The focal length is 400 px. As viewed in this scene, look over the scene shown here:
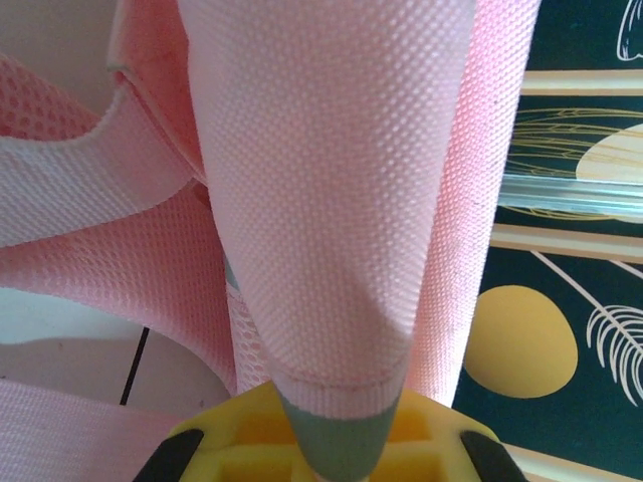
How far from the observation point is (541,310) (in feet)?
2.096

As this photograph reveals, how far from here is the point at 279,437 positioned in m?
0.072

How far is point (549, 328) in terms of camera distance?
2.061ft

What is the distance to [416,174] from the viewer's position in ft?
0.181

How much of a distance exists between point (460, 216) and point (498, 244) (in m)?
0.667

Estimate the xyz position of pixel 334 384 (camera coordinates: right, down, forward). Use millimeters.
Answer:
(2, 22, 62)

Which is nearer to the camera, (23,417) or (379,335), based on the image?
(379,335)

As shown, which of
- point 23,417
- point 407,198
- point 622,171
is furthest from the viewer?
point 622,171

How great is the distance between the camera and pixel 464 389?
63.6cm

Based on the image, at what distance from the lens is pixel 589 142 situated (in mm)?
550

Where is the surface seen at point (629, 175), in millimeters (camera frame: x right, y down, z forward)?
(472, -104, 599)

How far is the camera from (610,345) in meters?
0.598

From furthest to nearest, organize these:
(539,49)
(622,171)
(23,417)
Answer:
(622,171), (539,49), (23,417)

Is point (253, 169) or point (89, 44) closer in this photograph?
point (253, 169)

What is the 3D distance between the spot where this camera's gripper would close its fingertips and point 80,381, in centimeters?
10.4

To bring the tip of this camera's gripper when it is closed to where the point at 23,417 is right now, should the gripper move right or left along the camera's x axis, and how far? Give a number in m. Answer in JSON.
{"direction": "left", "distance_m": 0.095}

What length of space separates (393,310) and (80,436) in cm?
14.1

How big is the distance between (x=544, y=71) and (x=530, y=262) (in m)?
0.328

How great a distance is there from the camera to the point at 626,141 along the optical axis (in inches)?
20.87

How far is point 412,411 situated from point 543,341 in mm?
660

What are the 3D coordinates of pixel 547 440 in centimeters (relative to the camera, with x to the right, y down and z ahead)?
(33.9, 29.3, 58.6)

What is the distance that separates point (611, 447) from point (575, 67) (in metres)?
0.519

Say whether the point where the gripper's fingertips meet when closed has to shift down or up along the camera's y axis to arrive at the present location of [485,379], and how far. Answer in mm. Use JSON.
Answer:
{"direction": "down", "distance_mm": 183}

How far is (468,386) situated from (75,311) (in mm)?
628

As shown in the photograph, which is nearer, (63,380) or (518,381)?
(63,380)

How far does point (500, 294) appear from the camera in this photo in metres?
0.663

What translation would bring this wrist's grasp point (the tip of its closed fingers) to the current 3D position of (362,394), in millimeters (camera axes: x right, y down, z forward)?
(5, -10, -31)
